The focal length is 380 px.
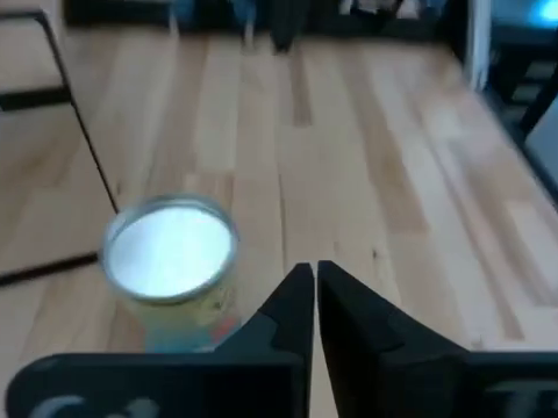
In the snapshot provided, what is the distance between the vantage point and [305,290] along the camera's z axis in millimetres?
84

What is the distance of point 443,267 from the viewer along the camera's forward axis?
313 millimetres

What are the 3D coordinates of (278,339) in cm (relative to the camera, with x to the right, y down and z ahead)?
(0.0, 2.2, 6.2)

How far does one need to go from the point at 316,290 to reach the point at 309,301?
0.049ft

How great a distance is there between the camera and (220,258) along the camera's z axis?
193 millimetres

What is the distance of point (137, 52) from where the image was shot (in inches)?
19.05

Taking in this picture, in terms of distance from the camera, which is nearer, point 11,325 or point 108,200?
point 11,325

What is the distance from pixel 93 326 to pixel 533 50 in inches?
27.24

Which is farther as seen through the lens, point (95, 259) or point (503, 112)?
point (503, 112)

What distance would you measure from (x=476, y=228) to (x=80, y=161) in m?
0.372

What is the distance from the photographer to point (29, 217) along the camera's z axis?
0.308 meters

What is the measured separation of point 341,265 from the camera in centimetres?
30.6

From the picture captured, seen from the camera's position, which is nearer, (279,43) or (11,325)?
(11,325)

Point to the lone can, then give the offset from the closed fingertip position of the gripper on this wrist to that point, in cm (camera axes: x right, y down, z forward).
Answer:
[169,249], offset (-6.7, 0.1, 8.5)

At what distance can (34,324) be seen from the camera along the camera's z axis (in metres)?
0.254

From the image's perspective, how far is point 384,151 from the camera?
0.401m

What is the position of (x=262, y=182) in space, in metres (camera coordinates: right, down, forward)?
(-0.016, -0.025, 0.357)

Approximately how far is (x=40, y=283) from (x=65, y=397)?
0.284m
